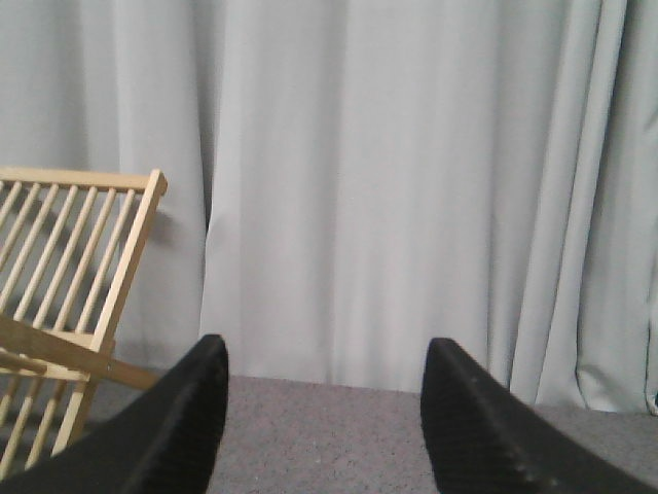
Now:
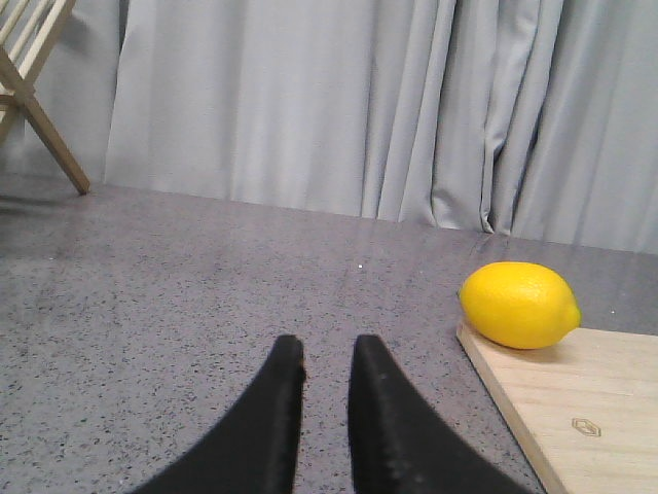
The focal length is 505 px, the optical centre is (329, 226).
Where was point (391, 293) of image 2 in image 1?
out of view
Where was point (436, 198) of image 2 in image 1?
[583, 373]
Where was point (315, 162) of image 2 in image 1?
[427, 339]
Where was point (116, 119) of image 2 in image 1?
[206, 308]
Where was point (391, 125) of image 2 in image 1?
[520, 294]
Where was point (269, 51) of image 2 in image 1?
[367, 221]
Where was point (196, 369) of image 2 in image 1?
out of view
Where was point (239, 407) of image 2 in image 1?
on the gripper
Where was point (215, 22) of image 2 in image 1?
[305, 201]
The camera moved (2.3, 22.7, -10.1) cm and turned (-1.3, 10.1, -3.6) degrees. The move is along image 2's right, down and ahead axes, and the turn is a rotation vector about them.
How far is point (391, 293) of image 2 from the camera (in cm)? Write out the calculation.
Same point in image 1: out of view, so can't triangulate
Depth by eye ~ 52.2 cm
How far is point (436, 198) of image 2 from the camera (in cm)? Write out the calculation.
Same point in image 1: (583, 373)
Lens distortion: small
With the camera's turn undone = (583, 373) rotated by (1.3, -10.1, 3.6) degrees = (470, 363)
Disparity in y = 363 - 198 = 165 px
Pixels from centre = 363 - 226 = 137 px
Depth = (focal length * move down - pixels from centre * move ahead) / disparity = (505 * 22.7 - 137 * (-10.1)) / 165 = (11463.5 - (-1383.7)) / 165 = 12847.2 / 165 = 77.9 cm
